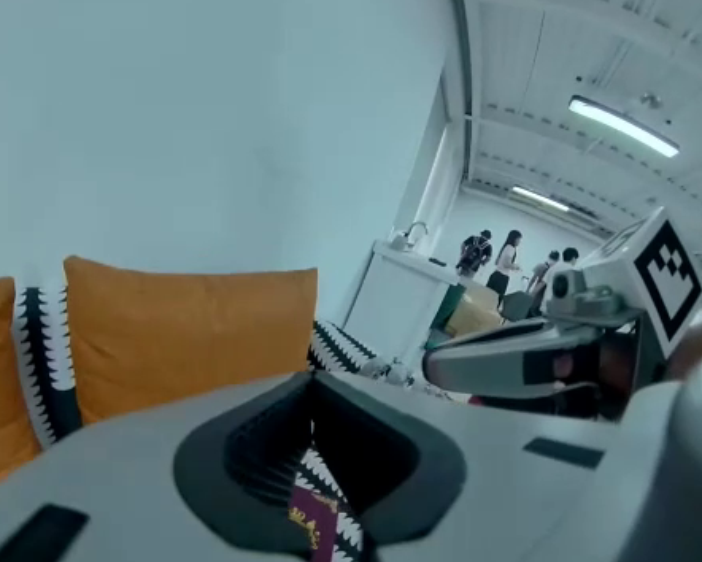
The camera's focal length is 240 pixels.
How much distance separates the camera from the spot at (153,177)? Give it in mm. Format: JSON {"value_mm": 300}
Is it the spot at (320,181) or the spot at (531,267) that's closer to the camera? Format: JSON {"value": "spot at (320,181)"}
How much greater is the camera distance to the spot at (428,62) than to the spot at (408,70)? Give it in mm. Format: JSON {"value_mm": 162}
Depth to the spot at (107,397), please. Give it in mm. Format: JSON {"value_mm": 202}
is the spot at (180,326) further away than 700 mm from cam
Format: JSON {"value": false}
